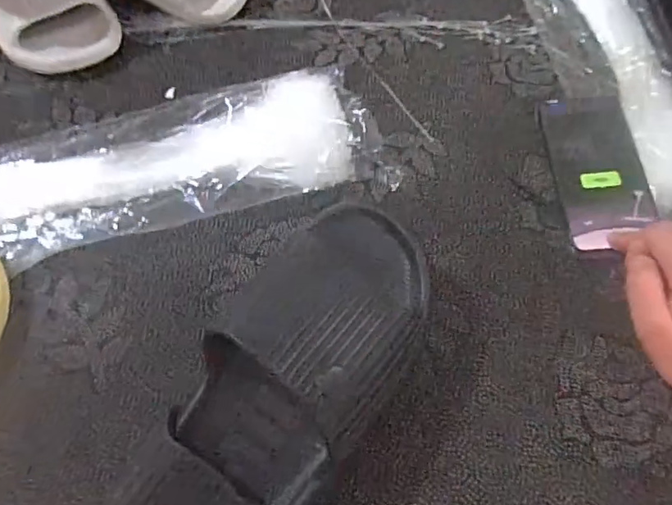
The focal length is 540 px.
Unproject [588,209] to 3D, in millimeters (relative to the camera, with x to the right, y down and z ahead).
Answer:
(216, -38, 456)

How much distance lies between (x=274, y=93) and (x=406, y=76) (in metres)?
0.139

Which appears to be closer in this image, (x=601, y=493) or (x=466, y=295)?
(x=601, y=493)

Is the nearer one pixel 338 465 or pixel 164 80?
pixel 338 465

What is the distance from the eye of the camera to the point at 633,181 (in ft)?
1.498

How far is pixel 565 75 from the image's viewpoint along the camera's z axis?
0.531 meters

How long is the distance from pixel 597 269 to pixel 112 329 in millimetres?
385

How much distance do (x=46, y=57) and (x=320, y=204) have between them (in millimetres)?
307

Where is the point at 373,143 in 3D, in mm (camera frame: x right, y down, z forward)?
(35, -100, 486)

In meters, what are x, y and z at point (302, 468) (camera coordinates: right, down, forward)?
(-0.019, 0.132, 0.342)

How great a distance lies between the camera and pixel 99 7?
0.543 meters

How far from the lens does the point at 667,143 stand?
469 mm

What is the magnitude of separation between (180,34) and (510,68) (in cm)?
34.3

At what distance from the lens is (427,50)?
552 millimetres

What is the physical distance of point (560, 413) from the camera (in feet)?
1.287

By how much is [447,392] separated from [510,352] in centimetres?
5.9

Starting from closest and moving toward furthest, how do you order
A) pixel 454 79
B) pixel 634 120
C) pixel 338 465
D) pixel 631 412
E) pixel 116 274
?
pixel 338 465, pixel 631 412, pixel 116 274, pixel 634 120, pixel 454 79

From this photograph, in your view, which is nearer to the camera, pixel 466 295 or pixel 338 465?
pixel 338 465

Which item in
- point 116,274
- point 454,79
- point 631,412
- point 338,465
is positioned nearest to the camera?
point 338,465

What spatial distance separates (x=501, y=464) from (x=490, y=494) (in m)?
0.021

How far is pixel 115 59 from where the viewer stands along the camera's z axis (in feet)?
1.782

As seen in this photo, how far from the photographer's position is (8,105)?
50.7cm

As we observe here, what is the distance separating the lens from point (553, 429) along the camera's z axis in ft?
1.274
